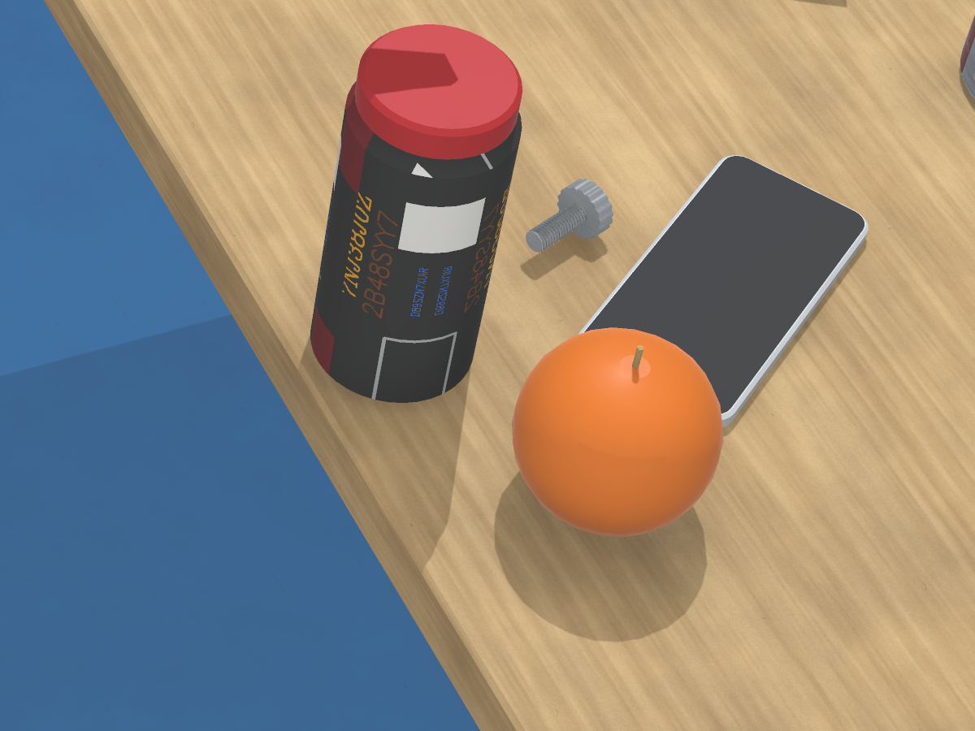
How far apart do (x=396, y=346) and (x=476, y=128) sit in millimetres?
110

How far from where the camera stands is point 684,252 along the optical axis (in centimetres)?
123.8

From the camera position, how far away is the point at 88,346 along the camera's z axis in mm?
2318

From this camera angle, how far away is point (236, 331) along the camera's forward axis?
235.2 centimetres

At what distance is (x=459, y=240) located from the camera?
43.29 inches

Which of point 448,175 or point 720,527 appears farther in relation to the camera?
point 720,527

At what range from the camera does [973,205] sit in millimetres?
1296

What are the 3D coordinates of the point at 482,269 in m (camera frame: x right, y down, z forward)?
(-0.002, -0.036, 1.125)

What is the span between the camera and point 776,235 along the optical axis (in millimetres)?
1253

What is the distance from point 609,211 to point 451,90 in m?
0.176

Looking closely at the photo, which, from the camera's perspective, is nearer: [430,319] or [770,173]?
[430,319]

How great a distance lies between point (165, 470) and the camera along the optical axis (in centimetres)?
224.5

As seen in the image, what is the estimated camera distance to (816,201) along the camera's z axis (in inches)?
50.04

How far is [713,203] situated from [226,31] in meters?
0.226

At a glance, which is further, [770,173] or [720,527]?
[770,173]

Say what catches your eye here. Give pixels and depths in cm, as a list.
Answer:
- bolt (574, 215): 123.1 cm
- phone (737, 274): 123.4 cm

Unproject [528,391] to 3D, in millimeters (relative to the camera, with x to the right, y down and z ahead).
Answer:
(15, 10, 1111)

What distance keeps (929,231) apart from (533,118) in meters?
0.177
